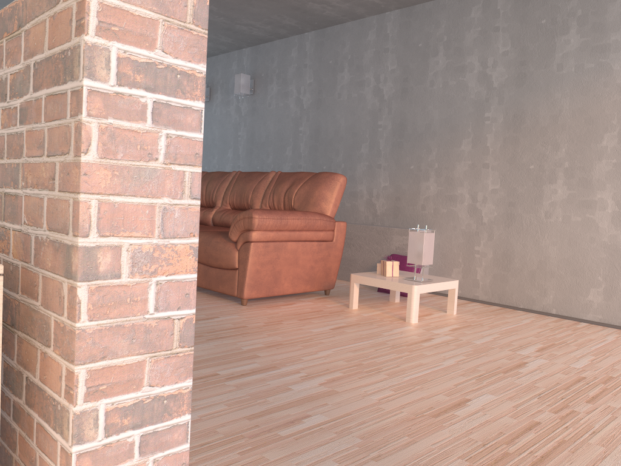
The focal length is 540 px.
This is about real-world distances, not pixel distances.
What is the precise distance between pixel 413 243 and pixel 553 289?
1149 millimetres

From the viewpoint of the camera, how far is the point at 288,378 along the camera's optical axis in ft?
7.21

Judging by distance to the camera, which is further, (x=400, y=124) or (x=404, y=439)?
(x=400, y=124)

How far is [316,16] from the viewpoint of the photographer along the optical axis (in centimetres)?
509

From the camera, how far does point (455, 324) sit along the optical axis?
11.2 feet

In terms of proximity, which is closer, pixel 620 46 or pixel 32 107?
pixel 32 107

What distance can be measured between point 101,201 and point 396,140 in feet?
13.9

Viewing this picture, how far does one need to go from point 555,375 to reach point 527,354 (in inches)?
12.9

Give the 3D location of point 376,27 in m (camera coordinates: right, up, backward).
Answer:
(0.61, 1.90, -4.97)

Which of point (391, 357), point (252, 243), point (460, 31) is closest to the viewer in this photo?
point (391, 357)

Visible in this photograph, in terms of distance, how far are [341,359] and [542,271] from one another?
2.10m

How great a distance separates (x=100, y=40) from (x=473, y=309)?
11.9ft

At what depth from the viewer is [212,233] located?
12.8 feet

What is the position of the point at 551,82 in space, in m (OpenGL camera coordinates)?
(1.73, 1.08, -3.86)

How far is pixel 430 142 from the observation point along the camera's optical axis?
4.57m

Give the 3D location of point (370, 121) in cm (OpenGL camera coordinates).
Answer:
(56, 104, -502)

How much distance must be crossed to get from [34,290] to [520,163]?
3.78m

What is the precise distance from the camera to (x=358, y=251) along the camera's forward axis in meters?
4.90

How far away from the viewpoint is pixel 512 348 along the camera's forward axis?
2.89 metres

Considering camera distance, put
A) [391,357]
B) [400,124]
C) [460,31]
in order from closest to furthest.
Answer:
[391,357], [460,31], [400,124]

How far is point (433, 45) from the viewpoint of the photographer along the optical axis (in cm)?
455

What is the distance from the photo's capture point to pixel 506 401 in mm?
2076

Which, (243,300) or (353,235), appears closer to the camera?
(243,300)
